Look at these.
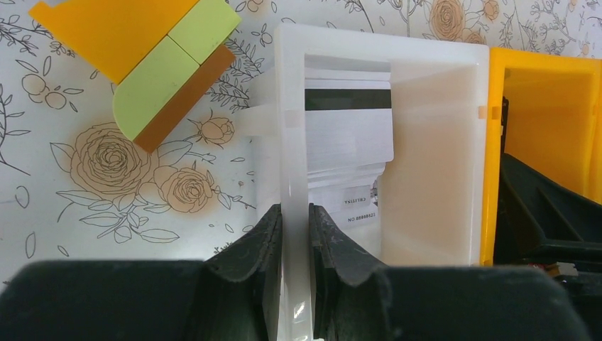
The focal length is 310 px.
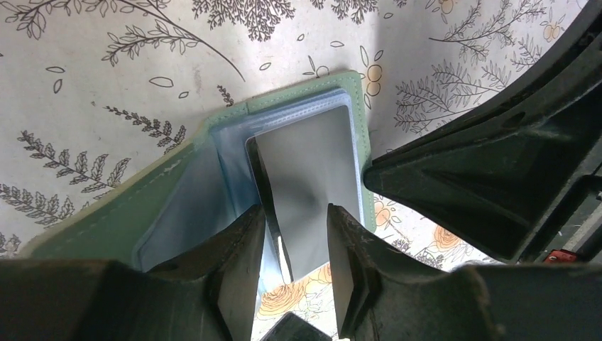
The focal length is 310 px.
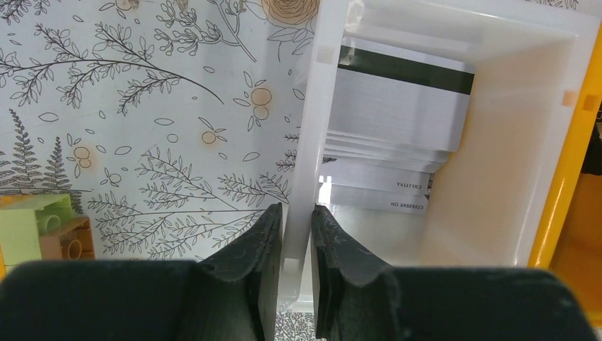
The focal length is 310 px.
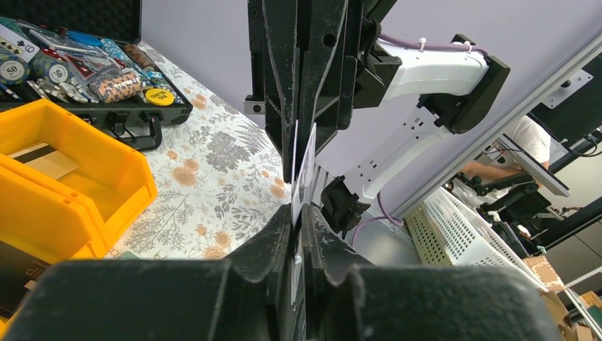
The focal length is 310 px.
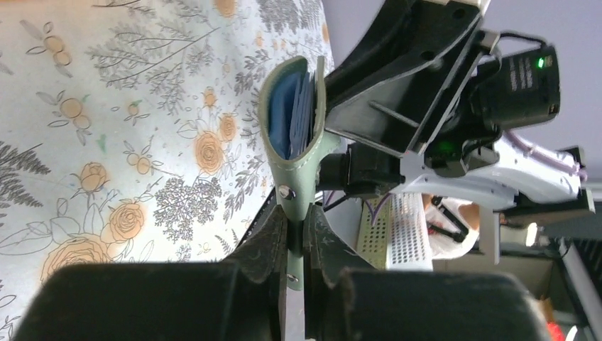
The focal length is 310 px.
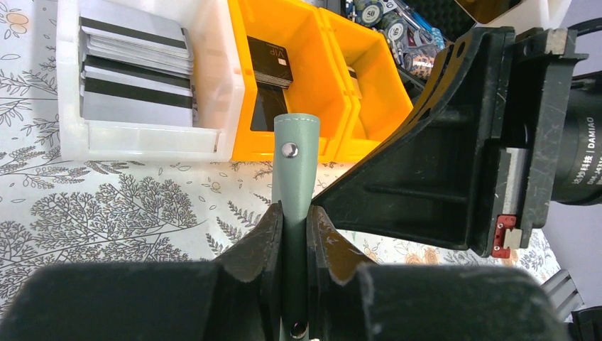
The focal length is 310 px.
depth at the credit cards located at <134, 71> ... 27 cm
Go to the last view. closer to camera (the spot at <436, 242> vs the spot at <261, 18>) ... the spot at <436, 242>
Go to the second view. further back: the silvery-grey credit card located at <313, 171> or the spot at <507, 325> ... the silvery-grey credit card located at <313, 171>
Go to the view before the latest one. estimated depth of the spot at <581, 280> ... 352 cm
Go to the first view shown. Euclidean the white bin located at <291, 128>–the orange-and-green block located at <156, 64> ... 7 cm
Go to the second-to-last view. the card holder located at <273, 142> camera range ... 11 cm
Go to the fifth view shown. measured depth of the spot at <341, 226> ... 72 cm
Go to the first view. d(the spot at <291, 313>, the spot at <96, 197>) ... 12 cm
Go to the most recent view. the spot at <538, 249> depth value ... 64 cm
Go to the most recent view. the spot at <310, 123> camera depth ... 13 cm
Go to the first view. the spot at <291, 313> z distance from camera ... 13 cm
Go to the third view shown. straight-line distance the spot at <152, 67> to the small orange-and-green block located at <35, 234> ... 11 cm
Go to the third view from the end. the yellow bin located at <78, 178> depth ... 42 cm
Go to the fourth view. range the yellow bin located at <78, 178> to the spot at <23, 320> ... 49 cm
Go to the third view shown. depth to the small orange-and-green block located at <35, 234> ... 16 cm
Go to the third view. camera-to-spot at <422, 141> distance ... 19 cm
